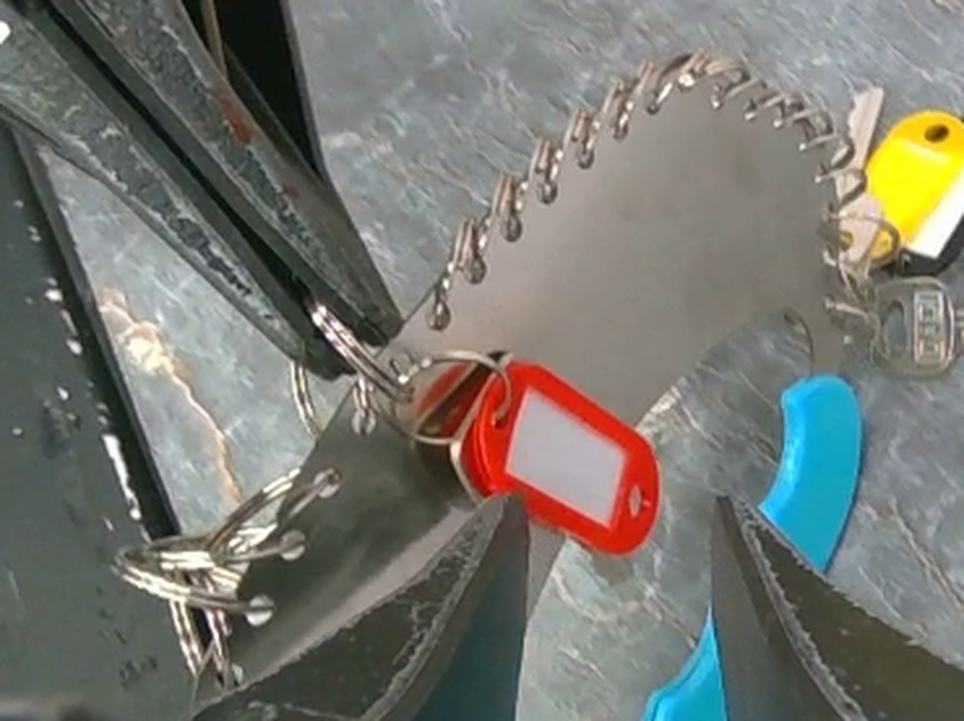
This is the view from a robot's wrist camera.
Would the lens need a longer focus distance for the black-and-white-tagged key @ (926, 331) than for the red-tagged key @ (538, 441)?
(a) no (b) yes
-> (b) yes
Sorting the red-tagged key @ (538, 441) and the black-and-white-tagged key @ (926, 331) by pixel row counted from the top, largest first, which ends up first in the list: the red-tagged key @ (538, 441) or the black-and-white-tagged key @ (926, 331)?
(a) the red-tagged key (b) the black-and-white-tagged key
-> (a) the red-tagged key
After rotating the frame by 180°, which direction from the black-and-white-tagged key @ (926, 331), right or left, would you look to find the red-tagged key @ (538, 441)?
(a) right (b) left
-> (a) right
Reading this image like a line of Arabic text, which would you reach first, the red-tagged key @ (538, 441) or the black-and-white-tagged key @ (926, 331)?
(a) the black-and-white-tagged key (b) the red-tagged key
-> (a) the black-and-white-tagged key
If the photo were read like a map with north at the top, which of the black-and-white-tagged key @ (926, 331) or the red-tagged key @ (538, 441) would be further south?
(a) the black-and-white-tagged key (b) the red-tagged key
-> (b) the red-tagged key
